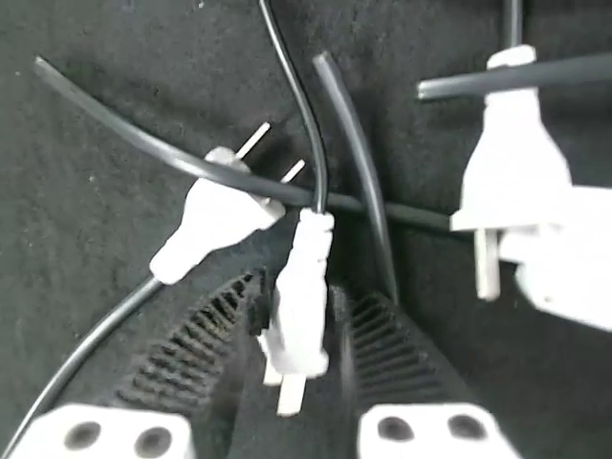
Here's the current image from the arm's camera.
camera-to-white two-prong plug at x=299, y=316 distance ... 10.8 cm
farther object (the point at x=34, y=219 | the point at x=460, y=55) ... The point at x=34, y=219
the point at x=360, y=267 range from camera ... 12.0 cm
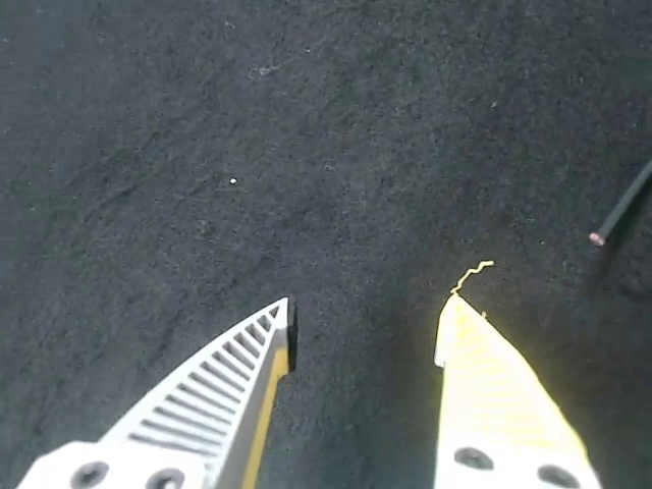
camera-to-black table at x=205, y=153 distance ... 19.2 cm
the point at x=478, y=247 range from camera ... 16.4 cm
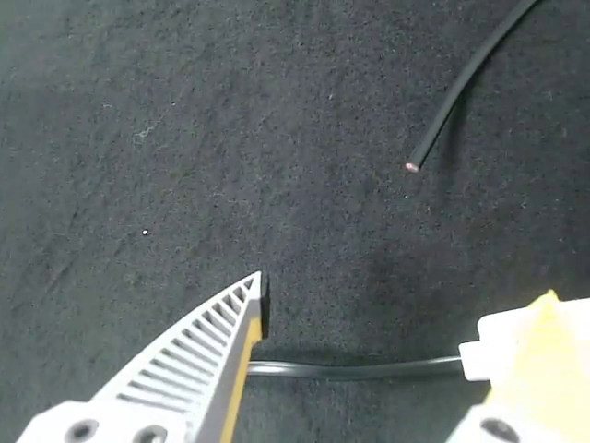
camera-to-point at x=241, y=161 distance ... 18.9 cm
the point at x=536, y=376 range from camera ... 8.0 cm
